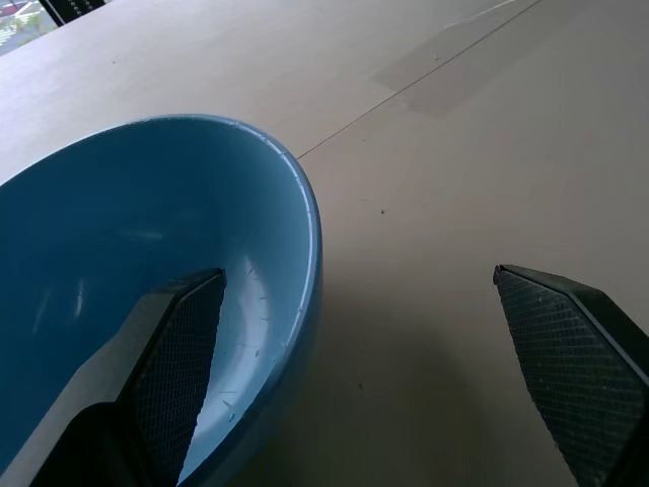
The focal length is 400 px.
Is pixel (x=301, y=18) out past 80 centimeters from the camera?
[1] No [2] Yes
[1] No
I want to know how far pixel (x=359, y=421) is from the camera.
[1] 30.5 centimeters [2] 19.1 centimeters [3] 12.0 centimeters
[3] 12.0 centimeters
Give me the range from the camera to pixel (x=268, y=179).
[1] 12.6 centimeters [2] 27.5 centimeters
[1] 12.6 centimeters
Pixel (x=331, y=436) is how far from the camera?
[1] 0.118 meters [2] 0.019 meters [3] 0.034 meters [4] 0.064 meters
[1] 0.118 meters
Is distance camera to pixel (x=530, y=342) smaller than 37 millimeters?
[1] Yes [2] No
[2] No
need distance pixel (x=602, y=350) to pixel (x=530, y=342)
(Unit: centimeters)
2.3 centimeters
